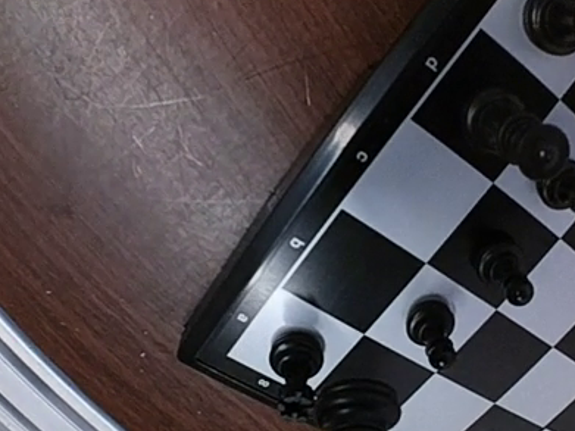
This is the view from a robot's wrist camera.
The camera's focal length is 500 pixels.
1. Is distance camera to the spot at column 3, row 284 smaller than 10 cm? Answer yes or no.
No
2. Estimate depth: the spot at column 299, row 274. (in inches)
~5.9 in
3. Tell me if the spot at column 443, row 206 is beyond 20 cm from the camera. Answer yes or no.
No
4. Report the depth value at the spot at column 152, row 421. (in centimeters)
~19.9 cm
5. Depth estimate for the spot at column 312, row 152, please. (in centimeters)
~15.1 cm
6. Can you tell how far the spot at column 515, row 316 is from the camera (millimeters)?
~152 mm
